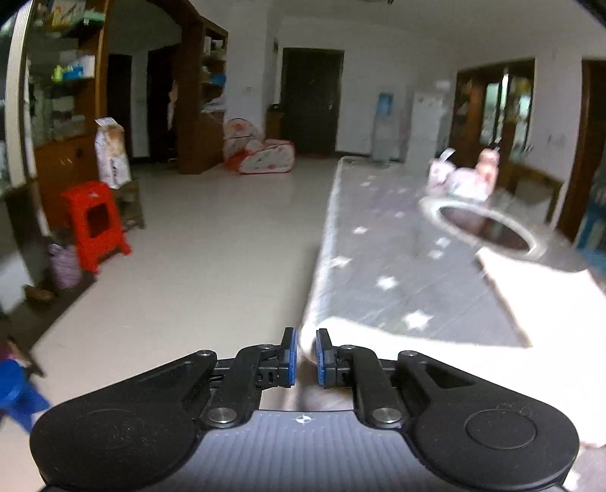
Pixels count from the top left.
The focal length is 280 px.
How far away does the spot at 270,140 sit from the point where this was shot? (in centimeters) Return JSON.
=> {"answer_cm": 377.7}
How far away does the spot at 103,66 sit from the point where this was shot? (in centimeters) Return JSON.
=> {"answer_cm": 127.4}
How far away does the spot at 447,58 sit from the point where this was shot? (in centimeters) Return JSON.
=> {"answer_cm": 344.3}
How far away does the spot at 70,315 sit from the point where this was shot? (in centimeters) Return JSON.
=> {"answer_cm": 107.0}
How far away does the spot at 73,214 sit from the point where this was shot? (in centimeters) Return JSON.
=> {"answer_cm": 115.3}
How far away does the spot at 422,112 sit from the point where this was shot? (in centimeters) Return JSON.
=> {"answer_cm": 371.2}
